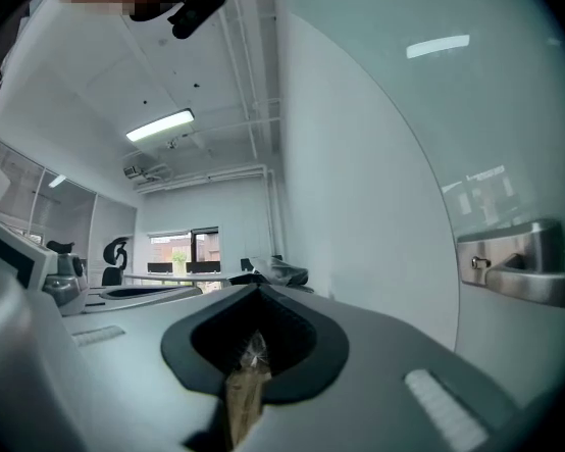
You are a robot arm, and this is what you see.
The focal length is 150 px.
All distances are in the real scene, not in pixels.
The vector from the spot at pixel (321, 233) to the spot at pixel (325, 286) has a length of 0.46 m.
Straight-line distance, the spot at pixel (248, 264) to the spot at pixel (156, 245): 2.61 m.
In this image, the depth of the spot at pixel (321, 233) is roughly 1.29 m.
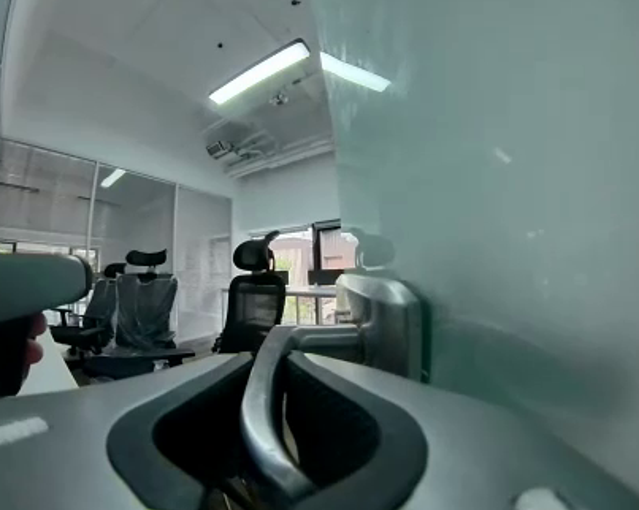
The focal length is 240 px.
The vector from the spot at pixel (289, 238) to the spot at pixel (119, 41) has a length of 3.88 m.
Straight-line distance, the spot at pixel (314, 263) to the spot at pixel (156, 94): 3.78 m.
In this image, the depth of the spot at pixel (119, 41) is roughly 1.60 m.
